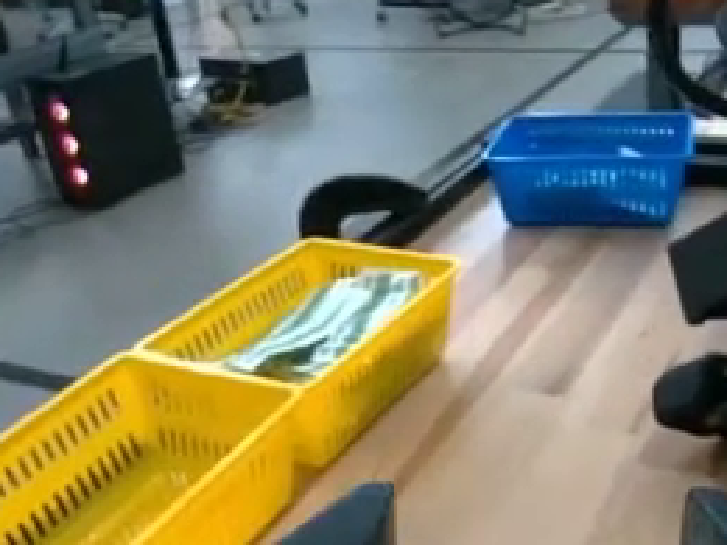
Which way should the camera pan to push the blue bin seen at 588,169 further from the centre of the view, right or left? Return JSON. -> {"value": "left"}
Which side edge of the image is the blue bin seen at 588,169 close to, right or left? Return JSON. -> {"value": "right"}
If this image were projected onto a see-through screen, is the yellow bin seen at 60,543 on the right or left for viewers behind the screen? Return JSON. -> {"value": "right"}
